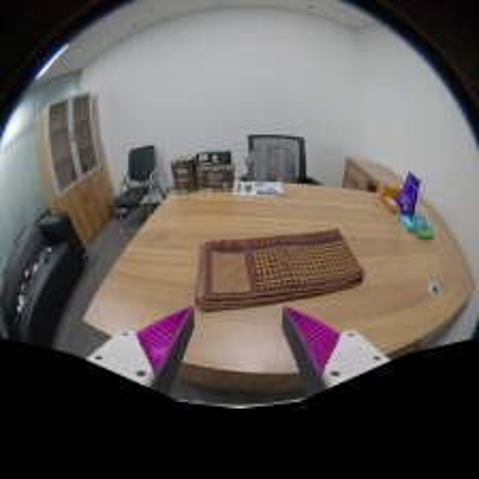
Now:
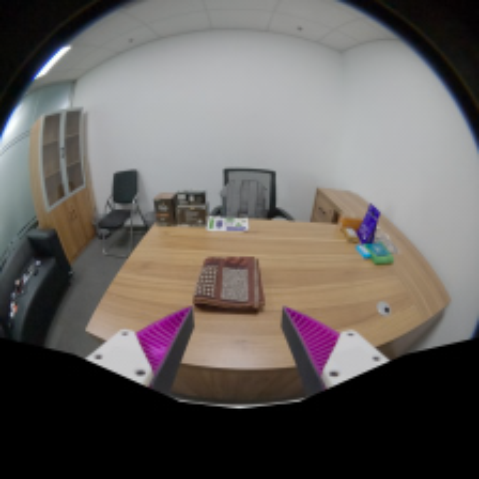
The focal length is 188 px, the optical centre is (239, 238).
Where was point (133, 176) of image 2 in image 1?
[150, 151]
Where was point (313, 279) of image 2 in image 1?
[363, 250]
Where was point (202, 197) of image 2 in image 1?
[227, 157]
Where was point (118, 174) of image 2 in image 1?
[134, 150]
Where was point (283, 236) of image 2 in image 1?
[322, 201]
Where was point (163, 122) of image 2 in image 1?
[178, 95]
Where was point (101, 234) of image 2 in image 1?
[118, 214]
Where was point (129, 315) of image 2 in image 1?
[136, 299]
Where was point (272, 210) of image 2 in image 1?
[302, 178]
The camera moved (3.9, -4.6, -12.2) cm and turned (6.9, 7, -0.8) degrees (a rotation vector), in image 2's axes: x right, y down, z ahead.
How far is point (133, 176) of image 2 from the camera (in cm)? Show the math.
Same point in image 1: (150, 151)
Lens distortion: too large to triangulate
Depth ≈ 175.5 cm
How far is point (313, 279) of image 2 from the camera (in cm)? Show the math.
Same point in image 1: (363, 250)
Lens distortion: too large to triangulate
Depth ≈ 59.2 cm
